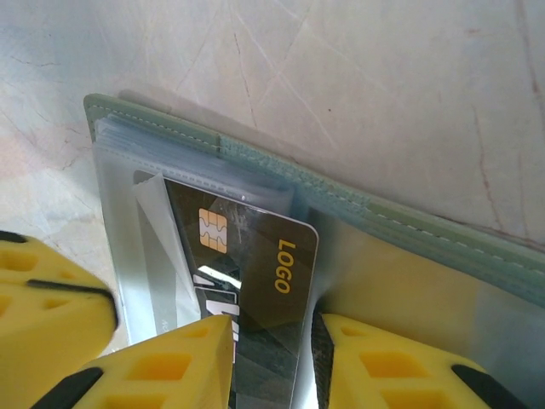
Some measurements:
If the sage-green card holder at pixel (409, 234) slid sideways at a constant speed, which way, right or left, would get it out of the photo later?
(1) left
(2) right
(1) left
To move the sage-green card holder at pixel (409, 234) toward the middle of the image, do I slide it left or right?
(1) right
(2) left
(2) left
